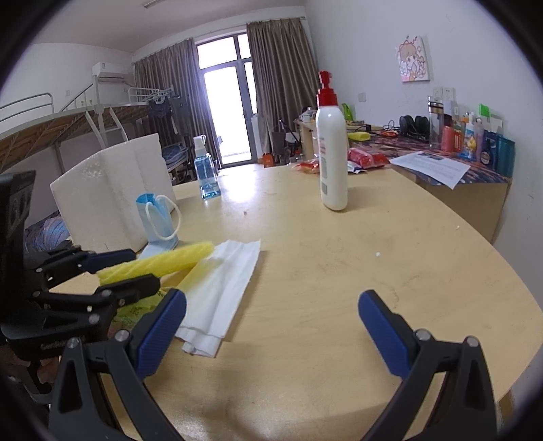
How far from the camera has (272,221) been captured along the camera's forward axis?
291 mm

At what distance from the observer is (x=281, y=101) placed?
9.813 feet

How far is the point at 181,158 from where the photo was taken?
309.1 centimetres

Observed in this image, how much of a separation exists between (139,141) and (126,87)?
4.11 m

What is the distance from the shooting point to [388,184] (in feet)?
1.14

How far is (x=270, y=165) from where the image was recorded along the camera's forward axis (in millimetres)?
3181

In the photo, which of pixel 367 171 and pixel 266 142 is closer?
pixel 367 171

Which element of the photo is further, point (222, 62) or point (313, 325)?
point (222, 62)

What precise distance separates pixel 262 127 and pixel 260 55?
135.9 centimetres

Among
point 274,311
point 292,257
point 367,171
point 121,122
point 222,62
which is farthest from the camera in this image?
point 222,62

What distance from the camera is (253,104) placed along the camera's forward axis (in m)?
3.16

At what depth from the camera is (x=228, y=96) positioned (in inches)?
121.98

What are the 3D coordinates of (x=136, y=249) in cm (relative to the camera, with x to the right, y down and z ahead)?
(-20.4, 2.8, 26.6)

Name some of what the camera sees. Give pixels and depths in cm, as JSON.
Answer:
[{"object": "white lotion bottle", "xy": [333, 153], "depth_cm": 24.3}, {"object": "blue face mask", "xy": [158, 221], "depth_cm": 23.7}, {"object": "folded white tissue", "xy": [221, 288], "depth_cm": 17.6}, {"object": "round wooden table", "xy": [339, 254], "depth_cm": 21.0}, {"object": "blue spray bottle", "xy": [205, 173], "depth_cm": 38.6}, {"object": "sponge", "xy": [160, 263], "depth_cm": 16.1}]

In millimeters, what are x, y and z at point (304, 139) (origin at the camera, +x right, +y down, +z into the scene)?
(394, -1117, 2347)

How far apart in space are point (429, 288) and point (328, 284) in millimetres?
100

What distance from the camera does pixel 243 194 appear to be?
0.39 metres

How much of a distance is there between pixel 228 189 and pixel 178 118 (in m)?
3.32
